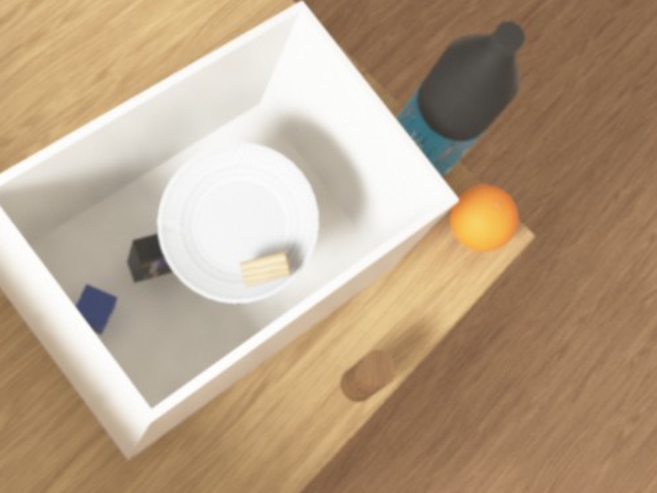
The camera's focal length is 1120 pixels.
- point-to-point distance the plate at pixel (x=236, y=219)–the bottle at pixel (x=464, y=95): 0.26 m
- point-to-point distance point (x=84, y=111)–the cylinder at pixel (x=368, y=376): 0.45 m
- point-to-point distance point (x=621, y=276)–point (x=117, y=244): 1.30 m
- point-to-point distance the block at pixel (x=265, y=268)–point (x=477, y=148): 1.25 m
